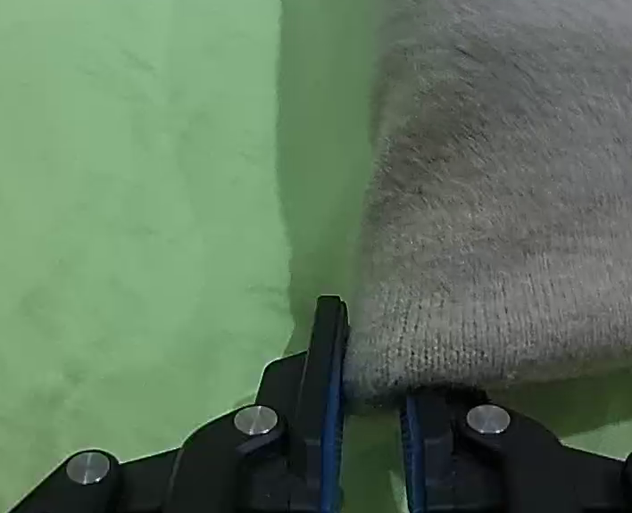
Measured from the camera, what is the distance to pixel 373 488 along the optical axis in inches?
4.56

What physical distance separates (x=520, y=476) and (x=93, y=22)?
183 mm

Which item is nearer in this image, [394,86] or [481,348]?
[481,348]

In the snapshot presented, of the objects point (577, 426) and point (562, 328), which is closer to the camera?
point (562, 328)

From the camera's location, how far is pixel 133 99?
15.6cm

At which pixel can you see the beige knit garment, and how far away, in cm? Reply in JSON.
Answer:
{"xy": [594, 109], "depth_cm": 10.3}

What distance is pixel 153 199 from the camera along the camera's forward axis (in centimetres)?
14.2

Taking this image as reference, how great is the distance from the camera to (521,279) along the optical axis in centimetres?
9.5

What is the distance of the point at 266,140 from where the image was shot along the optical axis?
0.154 metres

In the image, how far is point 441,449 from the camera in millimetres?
77

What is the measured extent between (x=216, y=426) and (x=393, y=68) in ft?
0.265

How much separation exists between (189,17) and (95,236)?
3.41 inches

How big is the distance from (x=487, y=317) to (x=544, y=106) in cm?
4.5

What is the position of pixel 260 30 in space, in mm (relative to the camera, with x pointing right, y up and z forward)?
(-20, 74, 173)

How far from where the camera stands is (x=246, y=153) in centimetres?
15.2

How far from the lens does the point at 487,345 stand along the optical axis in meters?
0.091

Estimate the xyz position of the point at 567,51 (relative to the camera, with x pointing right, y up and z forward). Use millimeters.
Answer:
(54, 43, 104)
